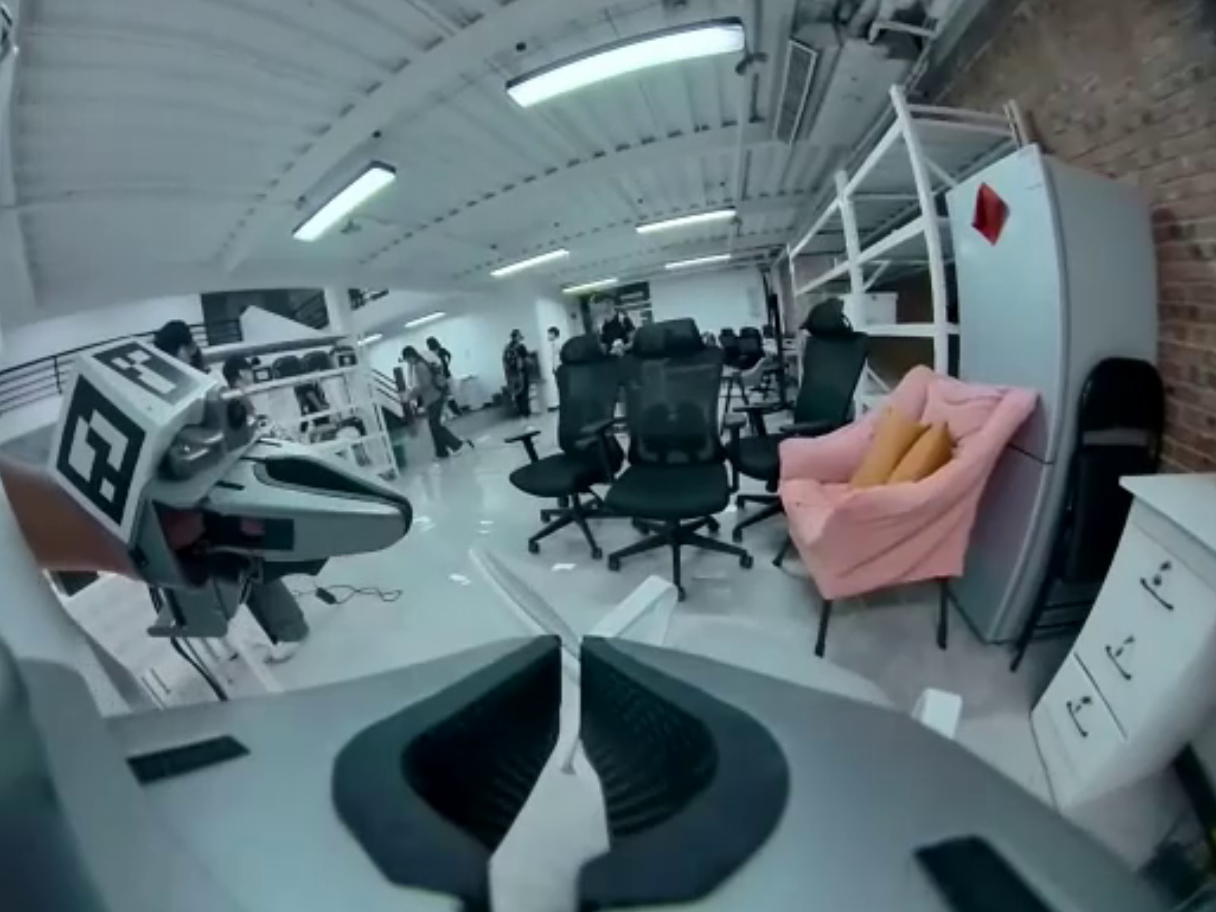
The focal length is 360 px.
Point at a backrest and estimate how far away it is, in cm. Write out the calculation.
Pixel: (672, 380)
Opposite edges: (626, 393), (719, 393)
Span in the image = 719 - 626 = 93 px
Physical span ~ 46.1 cm
Depth = focal length * physical span / span in the image = 360 * 46.1 / 93 = 178.5 cm
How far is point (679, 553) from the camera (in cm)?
157.7
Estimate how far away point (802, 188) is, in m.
3.69
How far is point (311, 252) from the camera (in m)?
3.31
